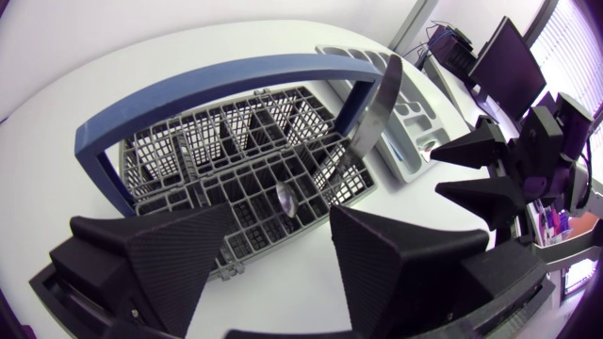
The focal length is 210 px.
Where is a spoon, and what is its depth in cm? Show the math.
Position in the image: (285, 200)
Edges: (280, 182), (294, 216)
Size in pixels = √((294 − 280)² + (216 − 182)²) = 37 px
Actual size ≈ 2.8 cm
Distance = focal length × actual size ÷ size in pixels = 210 × 2.8 ÷ 37 = 15.9 cm
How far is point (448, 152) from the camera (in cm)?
17.0
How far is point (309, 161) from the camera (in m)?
0.21
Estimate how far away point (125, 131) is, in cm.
7.0
